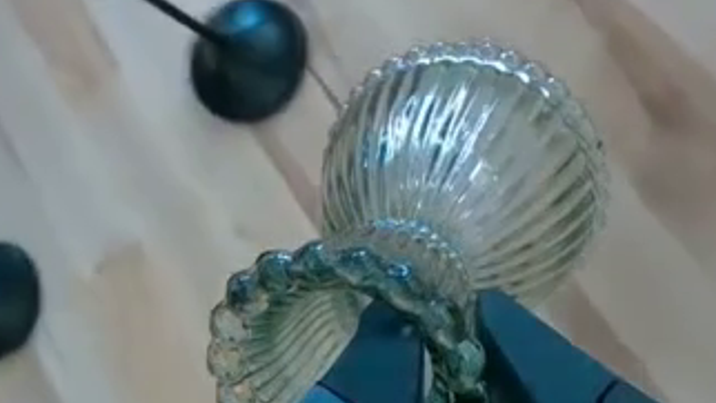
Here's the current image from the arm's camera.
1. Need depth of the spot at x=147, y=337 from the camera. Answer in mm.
That's 393 mm.
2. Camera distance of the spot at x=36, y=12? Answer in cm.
The depth is 45.2 cm.
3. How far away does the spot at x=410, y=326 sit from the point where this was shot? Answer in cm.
Approximately 9.1 cm.
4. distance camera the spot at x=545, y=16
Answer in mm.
About 338 mm from the camera.
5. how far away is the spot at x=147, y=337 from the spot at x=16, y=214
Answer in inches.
4.7 in or so.
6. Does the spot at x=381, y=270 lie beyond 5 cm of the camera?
Yes.
